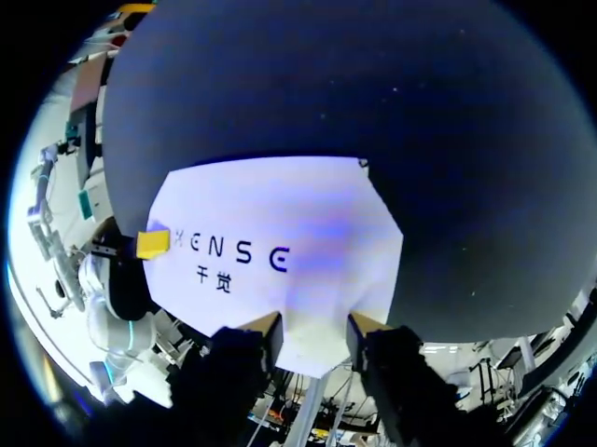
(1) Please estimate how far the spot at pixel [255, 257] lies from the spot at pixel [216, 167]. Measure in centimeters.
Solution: 8.2 centimeters
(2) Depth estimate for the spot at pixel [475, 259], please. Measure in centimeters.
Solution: 13.6 centimeters
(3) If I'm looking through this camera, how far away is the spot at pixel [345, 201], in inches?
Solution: 4.4 inches
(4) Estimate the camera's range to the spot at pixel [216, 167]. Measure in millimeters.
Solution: 136 millimeters
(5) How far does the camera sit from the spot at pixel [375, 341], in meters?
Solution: 0.072 meters
